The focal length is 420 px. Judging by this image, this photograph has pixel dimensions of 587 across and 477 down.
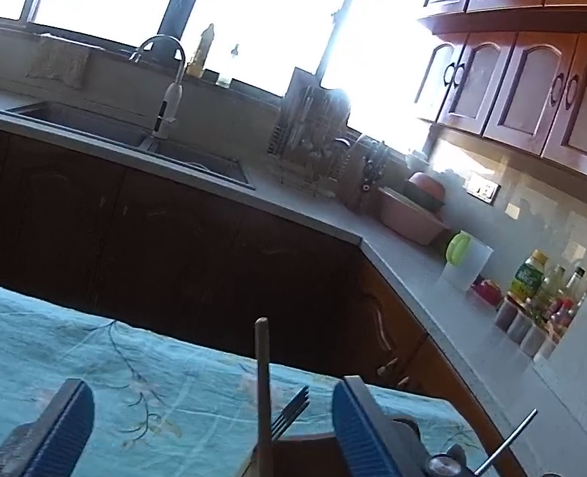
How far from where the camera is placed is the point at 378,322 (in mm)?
1039

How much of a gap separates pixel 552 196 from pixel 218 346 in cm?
124.1

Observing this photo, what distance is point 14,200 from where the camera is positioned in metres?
0.987

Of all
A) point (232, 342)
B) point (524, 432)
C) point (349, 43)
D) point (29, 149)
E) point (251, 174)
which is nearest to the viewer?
point (524, 432)

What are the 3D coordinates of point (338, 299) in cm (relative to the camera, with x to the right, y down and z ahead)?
(13.8, 18.4, 127.1)

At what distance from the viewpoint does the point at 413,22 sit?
172.1 centimetres

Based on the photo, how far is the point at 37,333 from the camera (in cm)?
37.2

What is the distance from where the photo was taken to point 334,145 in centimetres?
150.0

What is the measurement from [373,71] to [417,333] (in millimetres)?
1363

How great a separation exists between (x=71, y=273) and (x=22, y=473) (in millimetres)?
1205

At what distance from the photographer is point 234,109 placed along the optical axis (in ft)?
5.095

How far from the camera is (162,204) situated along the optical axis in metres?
1.102

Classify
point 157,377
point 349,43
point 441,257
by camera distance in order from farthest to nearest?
point 349,43 → point 441,257 → point 157,377

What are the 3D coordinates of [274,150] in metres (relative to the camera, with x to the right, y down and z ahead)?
(-0.061, -0.317, 1.495)

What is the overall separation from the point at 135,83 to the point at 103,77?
130 millimetres

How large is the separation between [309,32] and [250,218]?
3.397 feet

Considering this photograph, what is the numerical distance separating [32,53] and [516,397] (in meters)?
1.850

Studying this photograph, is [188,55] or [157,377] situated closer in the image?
[157,377]

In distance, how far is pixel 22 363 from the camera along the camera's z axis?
0.330m

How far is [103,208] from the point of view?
3.497ft

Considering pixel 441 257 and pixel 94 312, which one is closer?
pixel 94 312

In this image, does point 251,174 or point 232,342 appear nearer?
point 232,342

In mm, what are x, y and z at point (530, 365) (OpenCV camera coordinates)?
(603, 290, 887)
